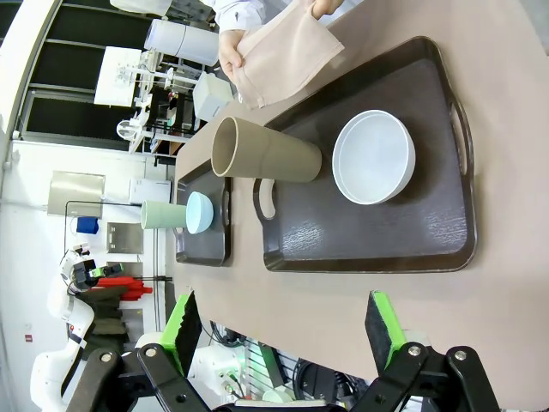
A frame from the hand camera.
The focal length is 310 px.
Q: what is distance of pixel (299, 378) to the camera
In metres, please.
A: 0.710 metres.
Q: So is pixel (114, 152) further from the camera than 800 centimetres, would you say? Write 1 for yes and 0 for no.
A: 0
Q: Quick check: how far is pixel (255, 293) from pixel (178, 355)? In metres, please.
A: 0.563 metres.
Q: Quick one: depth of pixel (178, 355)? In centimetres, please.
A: 10.2 centimetres.
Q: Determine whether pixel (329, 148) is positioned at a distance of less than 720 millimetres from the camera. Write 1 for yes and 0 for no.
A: 1
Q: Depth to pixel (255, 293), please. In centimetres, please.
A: 65.2 centimetres.
